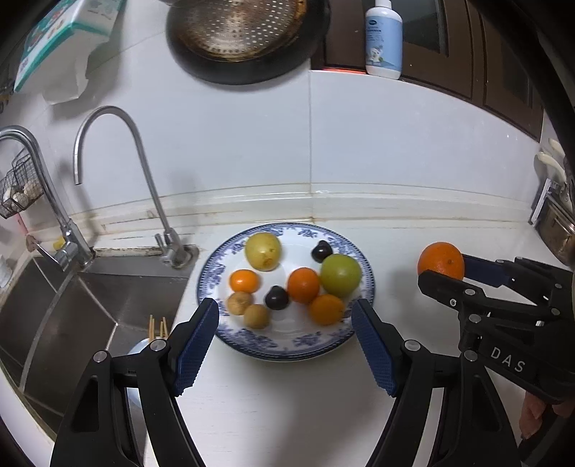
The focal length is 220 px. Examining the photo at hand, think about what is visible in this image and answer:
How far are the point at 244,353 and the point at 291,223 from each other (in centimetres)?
21.6

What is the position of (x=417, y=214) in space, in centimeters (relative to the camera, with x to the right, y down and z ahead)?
(25.4, -5.6, 36.6)

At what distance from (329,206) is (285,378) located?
0.899ft

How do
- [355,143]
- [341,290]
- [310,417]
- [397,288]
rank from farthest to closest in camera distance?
[355,143] → [397,288] → [341,290] → [310,417]

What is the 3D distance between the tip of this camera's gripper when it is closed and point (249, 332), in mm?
108

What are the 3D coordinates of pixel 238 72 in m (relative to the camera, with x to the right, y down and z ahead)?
(-0.060, -0.222, 0.218)

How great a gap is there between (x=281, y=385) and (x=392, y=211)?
13.18 inches

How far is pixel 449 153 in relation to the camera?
0.976ft

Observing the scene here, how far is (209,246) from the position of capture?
0.342m

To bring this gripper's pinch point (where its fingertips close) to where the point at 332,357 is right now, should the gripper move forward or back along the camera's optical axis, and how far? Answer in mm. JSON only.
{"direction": "forward", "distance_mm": 65}

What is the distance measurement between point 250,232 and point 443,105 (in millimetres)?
394

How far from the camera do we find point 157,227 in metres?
0.383

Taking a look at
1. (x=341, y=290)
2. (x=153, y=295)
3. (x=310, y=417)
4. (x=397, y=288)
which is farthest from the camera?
(x=153, y=295)

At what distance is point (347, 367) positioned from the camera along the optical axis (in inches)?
7.29

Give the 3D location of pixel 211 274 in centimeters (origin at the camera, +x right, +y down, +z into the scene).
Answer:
(-9.5, 4.1, 27.5)

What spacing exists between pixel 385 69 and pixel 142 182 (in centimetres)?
45.7

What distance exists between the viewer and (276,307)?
0.766ft

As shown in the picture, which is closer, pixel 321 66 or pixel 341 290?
pixel 341 290

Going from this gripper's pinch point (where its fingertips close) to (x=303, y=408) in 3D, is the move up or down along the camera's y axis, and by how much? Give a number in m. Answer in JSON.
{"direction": "down", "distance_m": 0.113}

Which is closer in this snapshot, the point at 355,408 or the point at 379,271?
the point at 355,408

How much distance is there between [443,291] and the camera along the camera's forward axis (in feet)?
0.379

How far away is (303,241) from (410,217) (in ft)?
0.725

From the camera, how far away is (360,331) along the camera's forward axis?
10.1 cm

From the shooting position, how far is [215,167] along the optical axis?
1.091 feet

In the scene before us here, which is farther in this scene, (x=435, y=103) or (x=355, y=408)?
(x=435, y=103)

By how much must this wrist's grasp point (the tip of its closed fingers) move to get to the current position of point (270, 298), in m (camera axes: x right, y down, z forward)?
(-0.015, 0.024, 0.102)

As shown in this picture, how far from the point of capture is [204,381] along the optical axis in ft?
0.582
